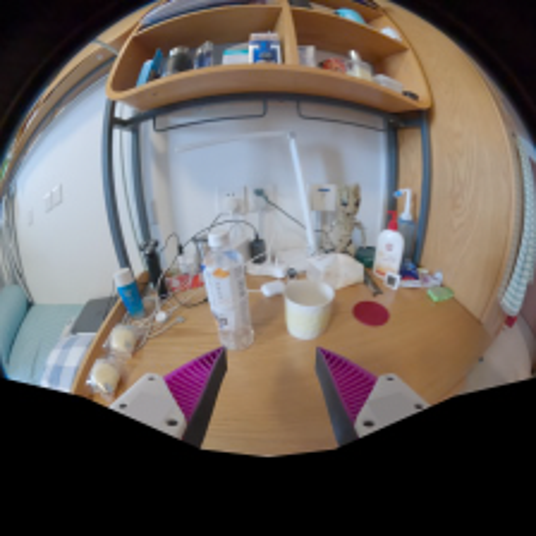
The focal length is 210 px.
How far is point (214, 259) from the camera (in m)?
0.303
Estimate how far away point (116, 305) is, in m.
0.457
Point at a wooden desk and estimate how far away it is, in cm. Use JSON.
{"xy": [269, 396], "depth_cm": 29.2}
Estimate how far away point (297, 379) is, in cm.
32.0
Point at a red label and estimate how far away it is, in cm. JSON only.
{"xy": [388, 247], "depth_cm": 54.2}
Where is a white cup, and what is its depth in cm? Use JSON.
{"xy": [307, 309], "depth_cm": 36.3}
